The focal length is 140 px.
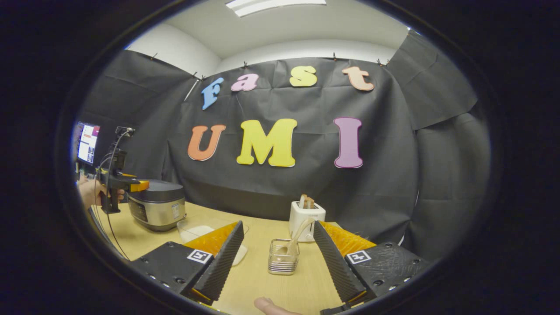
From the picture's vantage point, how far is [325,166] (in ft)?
2.32

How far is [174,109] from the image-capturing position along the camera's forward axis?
95.3 centimetres

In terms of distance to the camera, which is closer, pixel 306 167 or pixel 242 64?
pixel 306 167

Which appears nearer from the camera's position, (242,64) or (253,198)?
(253,198)

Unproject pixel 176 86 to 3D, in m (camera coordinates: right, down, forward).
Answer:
(-1.047, -0.982, 0.941)

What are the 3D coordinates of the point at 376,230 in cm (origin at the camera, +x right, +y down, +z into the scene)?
(53.5, 36.7, 57.8)

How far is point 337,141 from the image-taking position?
0.69m

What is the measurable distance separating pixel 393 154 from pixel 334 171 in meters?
0.37

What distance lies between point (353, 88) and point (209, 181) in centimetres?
115.8

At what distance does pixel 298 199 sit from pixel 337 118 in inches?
21.46

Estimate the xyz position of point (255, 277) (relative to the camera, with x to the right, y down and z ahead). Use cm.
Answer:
(-5.8, 31.9, 27.3)

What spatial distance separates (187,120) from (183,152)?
0.34 m

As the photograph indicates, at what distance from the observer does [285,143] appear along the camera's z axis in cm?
77.6

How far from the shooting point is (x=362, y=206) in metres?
0.66

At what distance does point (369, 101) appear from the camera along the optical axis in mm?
630

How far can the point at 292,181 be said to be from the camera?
75.2 centimetres

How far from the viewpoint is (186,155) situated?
0.93 metres

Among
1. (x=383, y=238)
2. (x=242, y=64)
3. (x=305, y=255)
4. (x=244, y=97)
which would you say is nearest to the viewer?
(x=305, y=255)

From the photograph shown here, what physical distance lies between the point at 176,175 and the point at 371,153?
136.3 centimetres

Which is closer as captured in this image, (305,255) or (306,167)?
(305,255)

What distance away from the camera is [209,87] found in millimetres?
992

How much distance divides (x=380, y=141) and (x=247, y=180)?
801mm

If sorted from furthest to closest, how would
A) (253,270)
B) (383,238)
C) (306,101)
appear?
(306,101)
(383,238)
(253,270)
